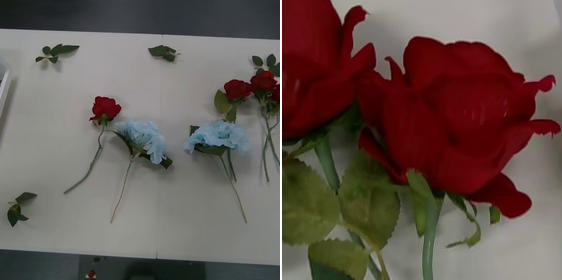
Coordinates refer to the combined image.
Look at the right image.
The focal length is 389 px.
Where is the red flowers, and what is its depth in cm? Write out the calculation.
Pixel: (450, 129)
Edge pixels: (359, 86), (528, 141)
Apparent size = √((528 - 359)² + (141 - 86)²) = 178 px
Actual size ≈ 7.1 cm
Depth = focal length × actual size / apparent size = 389 × 7.1 / 178 = 15.5 cm
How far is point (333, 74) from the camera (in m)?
0.147
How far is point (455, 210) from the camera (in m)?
0.213
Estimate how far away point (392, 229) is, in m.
0.204
